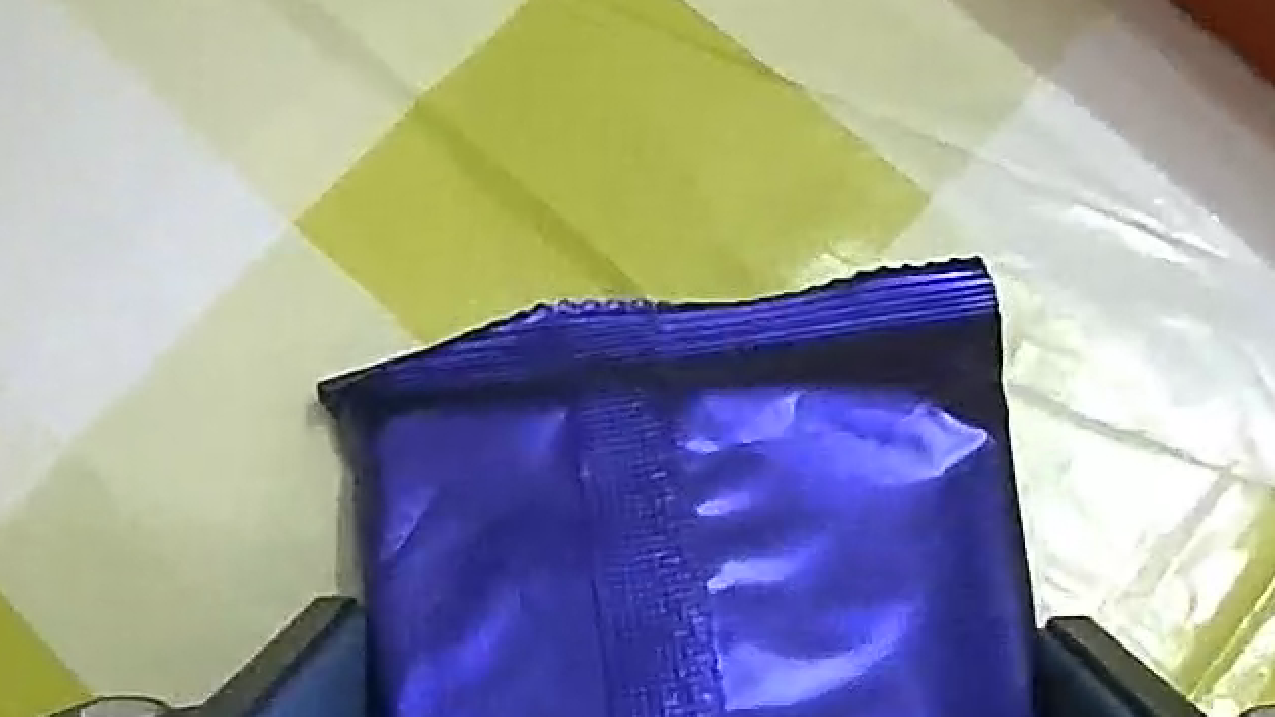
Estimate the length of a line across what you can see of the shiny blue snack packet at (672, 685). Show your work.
Actual span ≈ 6.4 cm
Opposite edges: (375, 715), (1030, 649)
Apparent span = sqrt((1030 - 375)^2 + (715 - 649)^2) = 658 px
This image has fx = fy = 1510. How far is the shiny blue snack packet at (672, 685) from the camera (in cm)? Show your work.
Distance from the camera = focal length * actual span / apparent span = 1510 * 6.4 / 658 = 14.7 cm
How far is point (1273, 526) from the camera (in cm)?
17.7
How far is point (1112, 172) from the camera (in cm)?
19.0
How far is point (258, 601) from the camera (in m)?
0.163
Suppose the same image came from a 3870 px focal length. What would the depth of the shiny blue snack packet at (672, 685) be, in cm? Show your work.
Distance from the camera = focal length * actual span / apparent span = 3870 * 6.4 / 658 = 37.6 cm
